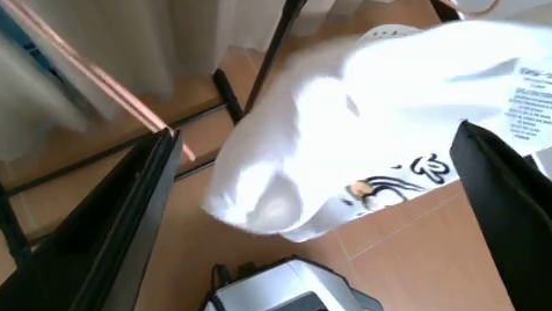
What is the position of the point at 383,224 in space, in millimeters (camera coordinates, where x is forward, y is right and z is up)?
(1349, 383, -246)

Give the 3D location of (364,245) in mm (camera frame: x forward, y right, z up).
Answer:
(1323, 310, -314)

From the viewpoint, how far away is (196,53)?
115.9cm

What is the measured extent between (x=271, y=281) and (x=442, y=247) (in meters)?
0.739

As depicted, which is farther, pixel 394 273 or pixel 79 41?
pixel 394 273

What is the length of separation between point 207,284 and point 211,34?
0.756 metres

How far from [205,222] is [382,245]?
61.9 centimetres

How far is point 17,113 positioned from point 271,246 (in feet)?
2.699

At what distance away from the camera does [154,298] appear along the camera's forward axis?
1.166 meters

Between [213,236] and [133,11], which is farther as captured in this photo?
[213,236]

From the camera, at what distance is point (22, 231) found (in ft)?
3.710

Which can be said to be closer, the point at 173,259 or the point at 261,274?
the point at 261,274

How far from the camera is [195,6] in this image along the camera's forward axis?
0.900 m

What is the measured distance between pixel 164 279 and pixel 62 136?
546mm

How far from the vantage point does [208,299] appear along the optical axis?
95.5cm

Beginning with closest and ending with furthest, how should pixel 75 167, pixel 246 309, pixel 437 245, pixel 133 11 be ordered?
pixel 133 11 → pixel 246 309 → pixel 75 167 → pixel 437 245

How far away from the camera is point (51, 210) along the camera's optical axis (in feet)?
3.794

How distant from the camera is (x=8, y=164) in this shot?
1.155m

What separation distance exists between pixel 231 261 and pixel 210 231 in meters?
0.118

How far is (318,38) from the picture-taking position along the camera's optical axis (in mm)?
1438

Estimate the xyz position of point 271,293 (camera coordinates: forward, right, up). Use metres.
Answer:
(0.985, -0.011, -0.356)

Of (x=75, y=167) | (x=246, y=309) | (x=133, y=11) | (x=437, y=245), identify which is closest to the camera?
(x=133, y=11)

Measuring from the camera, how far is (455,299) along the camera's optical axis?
4.468 ft
